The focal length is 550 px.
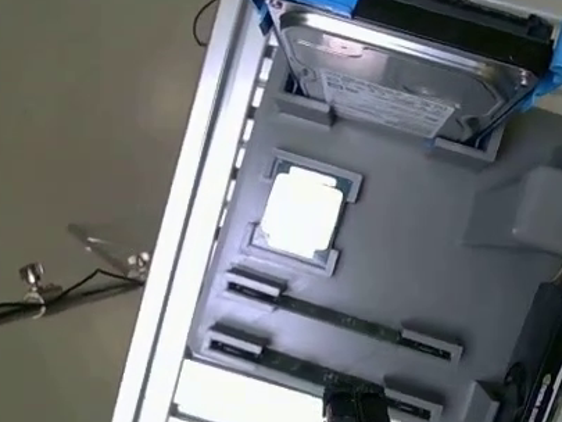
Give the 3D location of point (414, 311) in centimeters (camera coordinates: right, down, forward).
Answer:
(8.1, 6.1, 32.4)

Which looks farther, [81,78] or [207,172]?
[81,78]

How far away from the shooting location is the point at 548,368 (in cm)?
24.5

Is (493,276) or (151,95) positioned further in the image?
(151,95)

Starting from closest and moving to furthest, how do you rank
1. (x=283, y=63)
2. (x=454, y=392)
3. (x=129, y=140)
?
(x=454, y=392) → (x=283, y=63) → (x=129, y=140)

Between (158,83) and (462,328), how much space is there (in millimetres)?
1095

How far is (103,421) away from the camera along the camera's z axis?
123.4 centimetres

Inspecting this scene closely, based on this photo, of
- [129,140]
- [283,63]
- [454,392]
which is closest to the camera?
[454,392]

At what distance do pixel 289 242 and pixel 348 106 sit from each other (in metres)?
0.086

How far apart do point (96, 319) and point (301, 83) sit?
1.107m

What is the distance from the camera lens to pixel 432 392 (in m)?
0.319

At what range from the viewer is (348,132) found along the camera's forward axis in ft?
1.107

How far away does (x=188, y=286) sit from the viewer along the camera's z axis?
35.5 centimetres

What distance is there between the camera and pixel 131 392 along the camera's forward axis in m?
0.355

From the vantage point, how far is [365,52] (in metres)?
0.204

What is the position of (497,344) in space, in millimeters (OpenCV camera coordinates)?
(130, 80, 315)

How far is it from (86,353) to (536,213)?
1235 millimetres

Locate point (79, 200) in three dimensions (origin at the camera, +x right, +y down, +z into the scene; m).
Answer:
(-0.462, -0.022, 1.287)

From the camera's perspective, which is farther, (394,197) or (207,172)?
(207,172)

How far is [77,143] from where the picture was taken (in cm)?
130.0

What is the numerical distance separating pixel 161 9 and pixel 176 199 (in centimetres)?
105.7

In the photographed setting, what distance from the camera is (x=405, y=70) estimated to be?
0.207 metres

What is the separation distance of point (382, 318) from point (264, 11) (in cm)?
19.3
